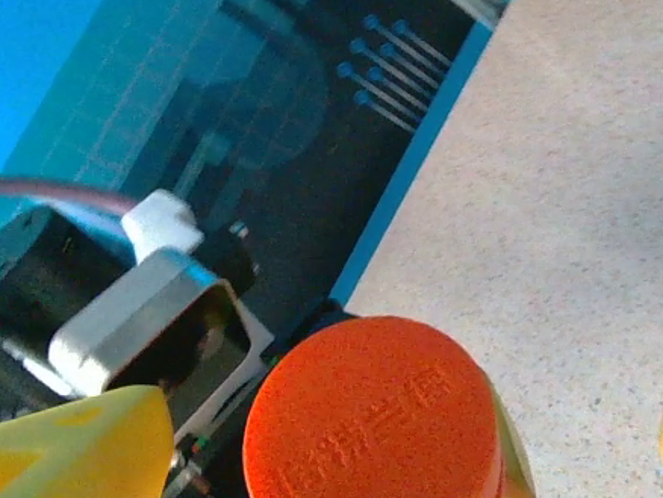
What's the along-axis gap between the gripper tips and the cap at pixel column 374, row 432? 1.0 cm in the pointing direction.
